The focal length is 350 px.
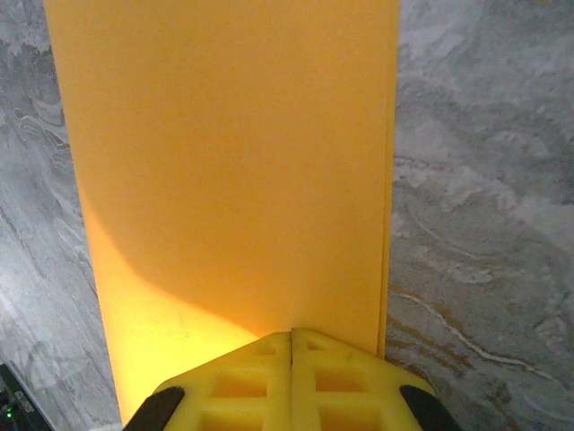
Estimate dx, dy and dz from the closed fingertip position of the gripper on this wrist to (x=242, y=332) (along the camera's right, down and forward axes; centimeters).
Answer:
(-1.5, 0.0, 1.3)

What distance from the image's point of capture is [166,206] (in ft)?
0.387

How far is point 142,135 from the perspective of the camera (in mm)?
119

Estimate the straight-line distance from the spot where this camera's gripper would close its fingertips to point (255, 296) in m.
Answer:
0.017

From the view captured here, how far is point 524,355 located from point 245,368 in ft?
0.169

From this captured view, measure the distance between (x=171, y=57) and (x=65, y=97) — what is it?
84mm

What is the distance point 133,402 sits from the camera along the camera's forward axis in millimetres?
175

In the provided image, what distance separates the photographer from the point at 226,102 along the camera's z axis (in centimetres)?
9.0

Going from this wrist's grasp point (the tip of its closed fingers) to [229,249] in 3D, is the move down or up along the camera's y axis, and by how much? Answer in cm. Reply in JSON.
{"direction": "up", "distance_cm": 2.6}

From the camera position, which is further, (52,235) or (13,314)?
(13,314)

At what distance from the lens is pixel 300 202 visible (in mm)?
83

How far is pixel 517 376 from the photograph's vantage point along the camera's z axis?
62 mm

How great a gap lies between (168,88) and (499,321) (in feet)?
0.337

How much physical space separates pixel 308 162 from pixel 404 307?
0.123ft

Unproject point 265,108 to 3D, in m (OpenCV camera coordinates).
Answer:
(-0.006, -0.026, 0.083)

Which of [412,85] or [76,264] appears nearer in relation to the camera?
[412,85]

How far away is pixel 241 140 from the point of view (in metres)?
0.090

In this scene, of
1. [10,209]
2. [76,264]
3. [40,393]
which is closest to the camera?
[76,264]

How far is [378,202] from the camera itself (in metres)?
0.071

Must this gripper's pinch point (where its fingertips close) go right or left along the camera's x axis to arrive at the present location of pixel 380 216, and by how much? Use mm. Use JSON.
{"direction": "right", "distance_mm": 18}

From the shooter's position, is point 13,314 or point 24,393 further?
point 24,393

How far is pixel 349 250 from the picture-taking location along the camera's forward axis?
0.078 m

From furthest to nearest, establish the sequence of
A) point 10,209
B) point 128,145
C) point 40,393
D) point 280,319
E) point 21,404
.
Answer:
point 21,404, point 40,393, point 10,209, point 128,145, point 280,319

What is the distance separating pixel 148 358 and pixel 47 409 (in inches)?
10.44

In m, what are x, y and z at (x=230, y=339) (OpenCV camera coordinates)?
(-0.018, 0.039, 0.111)

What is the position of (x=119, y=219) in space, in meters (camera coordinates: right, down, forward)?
(-0.070, 0.001, 0.144)

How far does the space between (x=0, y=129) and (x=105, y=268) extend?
0.149 m
